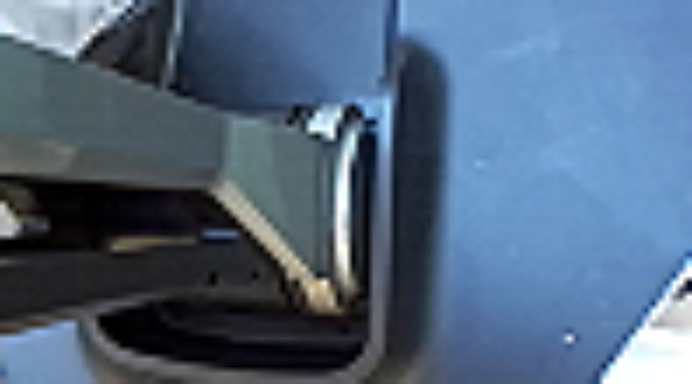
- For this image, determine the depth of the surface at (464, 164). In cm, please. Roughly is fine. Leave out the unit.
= 39
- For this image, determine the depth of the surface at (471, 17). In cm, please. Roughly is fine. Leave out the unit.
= 40
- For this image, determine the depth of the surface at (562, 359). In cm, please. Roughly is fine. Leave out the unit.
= 37
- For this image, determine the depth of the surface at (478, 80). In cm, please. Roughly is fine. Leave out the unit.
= 40
